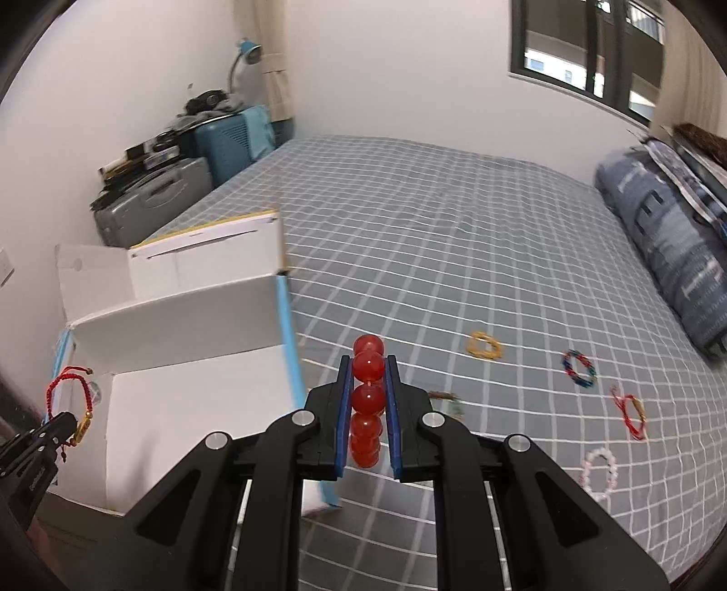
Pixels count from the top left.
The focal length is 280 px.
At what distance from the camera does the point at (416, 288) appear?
Looks like 18.4 in.
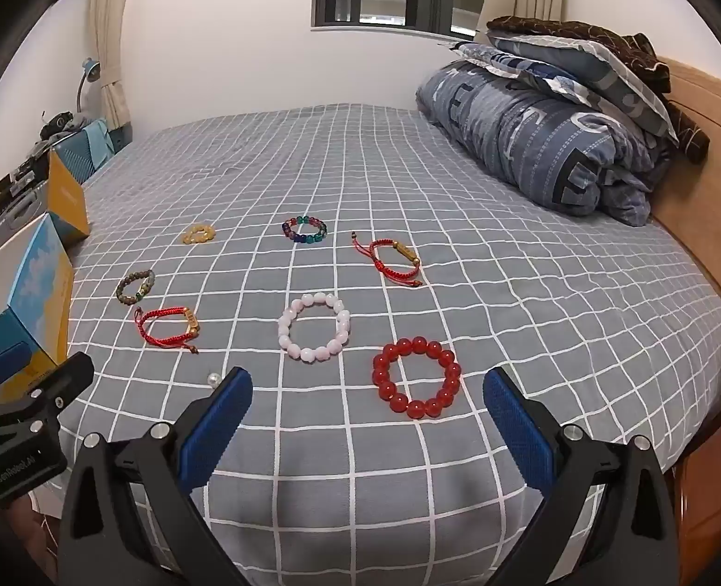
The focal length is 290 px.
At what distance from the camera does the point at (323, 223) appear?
Looks like 15.5 in.
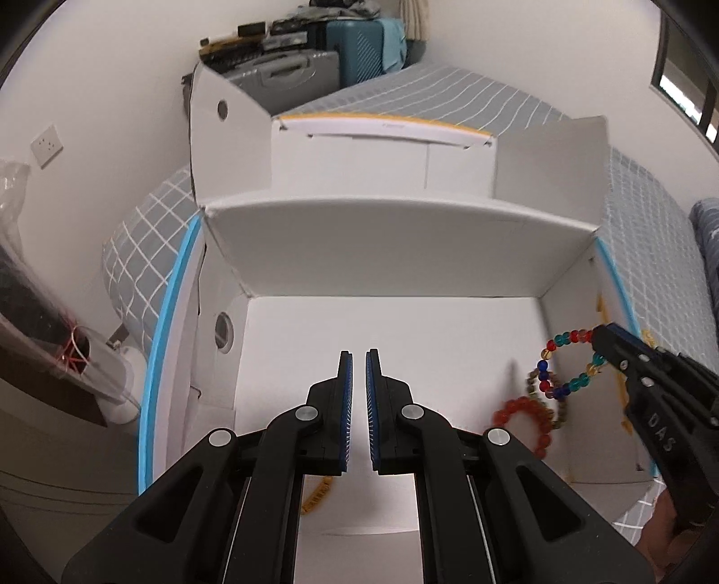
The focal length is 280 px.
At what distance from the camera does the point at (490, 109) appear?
Looks like 25.9 in.
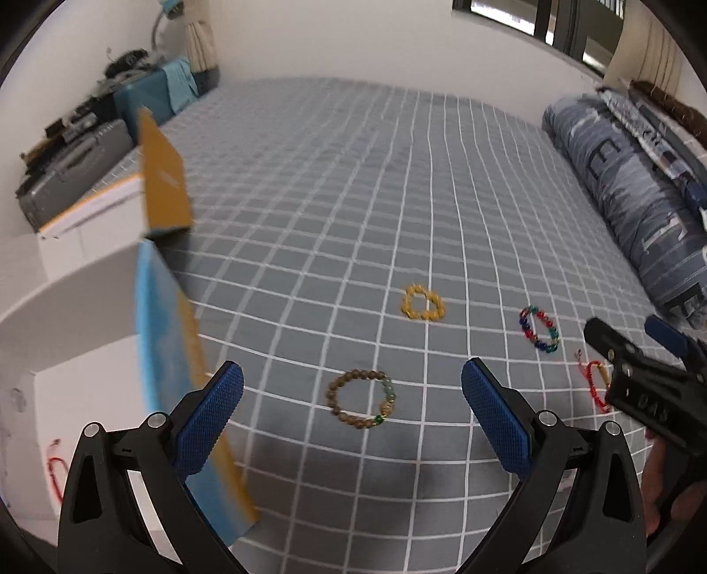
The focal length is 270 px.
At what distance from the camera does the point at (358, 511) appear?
Looks like 6.7 in.
